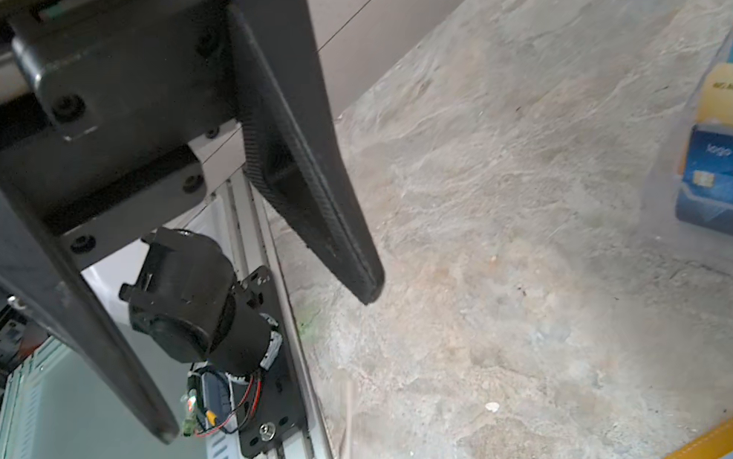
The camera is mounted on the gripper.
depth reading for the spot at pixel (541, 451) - 304mm
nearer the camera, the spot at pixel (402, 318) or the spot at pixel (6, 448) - the spot at pixel (402, 318)
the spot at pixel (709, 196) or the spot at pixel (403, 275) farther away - the spot at pixel (403, 275)
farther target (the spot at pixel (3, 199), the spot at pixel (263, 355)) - the spot at pixel (263, 355)
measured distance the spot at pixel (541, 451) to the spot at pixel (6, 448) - 787mm
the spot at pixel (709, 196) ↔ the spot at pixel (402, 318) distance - 219mm
